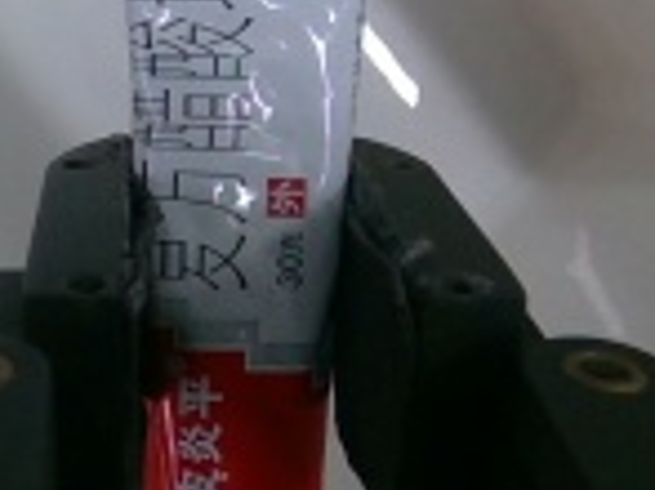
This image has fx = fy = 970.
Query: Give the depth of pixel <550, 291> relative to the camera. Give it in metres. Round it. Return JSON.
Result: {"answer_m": 0.20}
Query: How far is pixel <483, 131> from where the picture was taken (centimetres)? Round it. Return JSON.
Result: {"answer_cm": 20}
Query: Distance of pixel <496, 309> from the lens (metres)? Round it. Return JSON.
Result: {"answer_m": 0.08}
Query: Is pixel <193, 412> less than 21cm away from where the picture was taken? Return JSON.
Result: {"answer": true}
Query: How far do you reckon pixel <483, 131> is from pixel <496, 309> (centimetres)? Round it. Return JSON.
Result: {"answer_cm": 12}
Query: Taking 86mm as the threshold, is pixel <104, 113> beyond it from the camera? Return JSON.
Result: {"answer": true}
